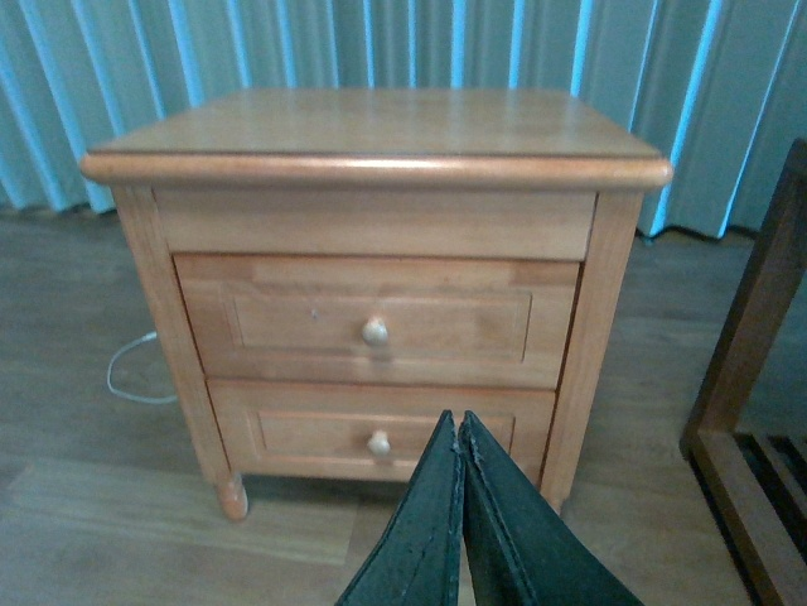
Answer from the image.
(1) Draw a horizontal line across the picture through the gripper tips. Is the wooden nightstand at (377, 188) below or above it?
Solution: Above.
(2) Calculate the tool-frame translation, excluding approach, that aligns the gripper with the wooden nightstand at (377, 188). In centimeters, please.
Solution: Left 3.1 centimeters / down 4.9 centimeters.
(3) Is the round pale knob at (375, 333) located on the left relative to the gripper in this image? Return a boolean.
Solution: True
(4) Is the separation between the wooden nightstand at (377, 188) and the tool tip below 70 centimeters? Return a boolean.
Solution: True
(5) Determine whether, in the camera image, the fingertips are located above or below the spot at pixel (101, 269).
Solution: Below.
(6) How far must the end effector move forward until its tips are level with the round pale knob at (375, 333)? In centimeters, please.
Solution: 32.2 centimeters.
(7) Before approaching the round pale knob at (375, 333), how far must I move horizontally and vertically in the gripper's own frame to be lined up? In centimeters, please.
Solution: Left 3.7 centimeters / down 18.8 centimeters.
